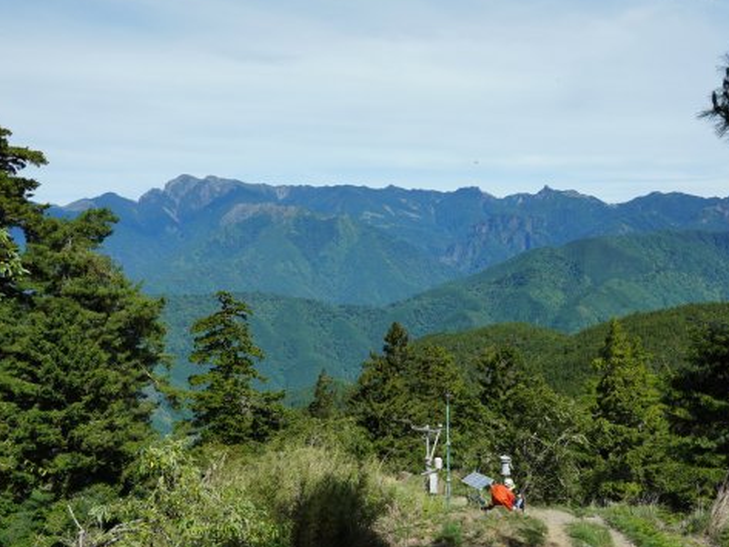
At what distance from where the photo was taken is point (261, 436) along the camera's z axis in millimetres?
30090

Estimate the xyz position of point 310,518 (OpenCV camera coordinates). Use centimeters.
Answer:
(-60, 276, 741)

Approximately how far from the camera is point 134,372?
899 inches

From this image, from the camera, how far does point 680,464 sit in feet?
97.7

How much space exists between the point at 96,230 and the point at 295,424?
12.1m

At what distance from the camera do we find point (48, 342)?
58.9ft

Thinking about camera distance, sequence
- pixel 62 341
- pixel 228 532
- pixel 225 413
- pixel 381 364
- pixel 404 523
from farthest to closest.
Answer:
pixel 381 364, pixel 225 413, pixel 62 341, pixel 404 523, pixel 228 532

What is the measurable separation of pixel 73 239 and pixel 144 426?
8.27m

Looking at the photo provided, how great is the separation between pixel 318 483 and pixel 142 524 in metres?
2.58

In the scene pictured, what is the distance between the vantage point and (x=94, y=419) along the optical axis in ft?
59.5

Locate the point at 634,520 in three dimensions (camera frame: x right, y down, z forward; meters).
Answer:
(4.38, 4.00, 10.58)

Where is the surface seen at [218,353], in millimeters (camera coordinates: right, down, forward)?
(-6559, 3590, 29435)

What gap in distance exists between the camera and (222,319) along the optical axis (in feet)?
94.7

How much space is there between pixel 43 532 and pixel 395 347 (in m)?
34.9

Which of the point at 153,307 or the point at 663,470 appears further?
the point at 663,470

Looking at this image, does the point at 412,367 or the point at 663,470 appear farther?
the point at 412,367

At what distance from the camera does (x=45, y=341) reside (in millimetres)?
17981

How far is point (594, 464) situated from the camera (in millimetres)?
34405

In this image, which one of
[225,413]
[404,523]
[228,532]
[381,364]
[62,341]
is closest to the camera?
[228,532]

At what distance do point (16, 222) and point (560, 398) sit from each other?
84.7 feet

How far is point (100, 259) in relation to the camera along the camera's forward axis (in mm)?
23700

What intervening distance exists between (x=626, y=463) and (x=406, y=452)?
12.9 metres

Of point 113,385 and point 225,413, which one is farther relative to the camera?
point 225,413
